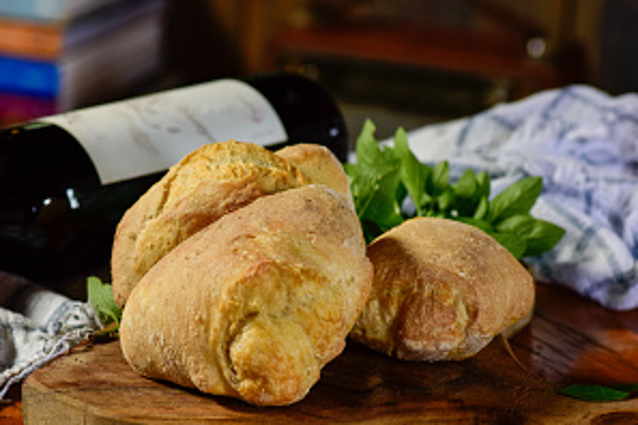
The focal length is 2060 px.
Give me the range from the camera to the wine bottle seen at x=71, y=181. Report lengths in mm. Close to 1044 mm.
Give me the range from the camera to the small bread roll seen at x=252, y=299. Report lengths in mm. Close to 868 mm.
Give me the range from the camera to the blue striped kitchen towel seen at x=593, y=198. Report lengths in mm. Close to 1140 mm.
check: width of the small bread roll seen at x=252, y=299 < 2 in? Nope.
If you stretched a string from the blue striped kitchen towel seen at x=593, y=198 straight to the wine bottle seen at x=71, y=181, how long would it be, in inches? 11.7 in
